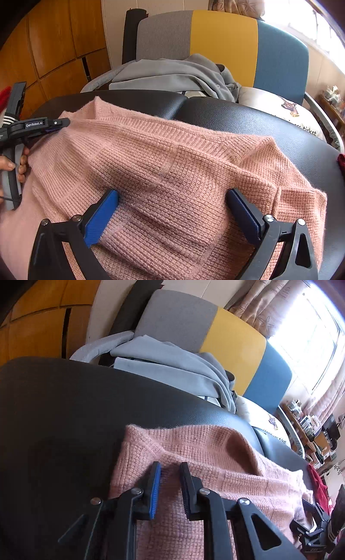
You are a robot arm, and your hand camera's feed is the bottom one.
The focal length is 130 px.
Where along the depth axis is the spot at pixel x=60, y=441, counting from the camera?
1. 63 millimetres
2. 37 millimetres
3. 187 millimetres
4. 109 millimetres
4
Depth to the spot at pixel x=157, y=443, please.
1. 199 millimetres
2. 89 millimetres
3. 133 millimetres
3
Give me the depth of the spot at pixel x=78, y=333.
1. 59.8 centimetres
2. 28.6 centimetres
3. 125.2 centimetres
1
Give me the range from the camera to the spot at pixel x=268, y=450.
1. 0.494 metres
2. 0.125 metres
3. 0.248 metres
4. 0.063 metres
3
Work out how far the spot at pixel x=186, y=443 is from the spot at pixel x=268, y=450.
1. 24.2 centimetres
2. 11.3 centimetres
1
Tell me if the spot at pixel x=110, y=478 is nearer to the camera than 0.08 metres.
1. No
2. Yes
1
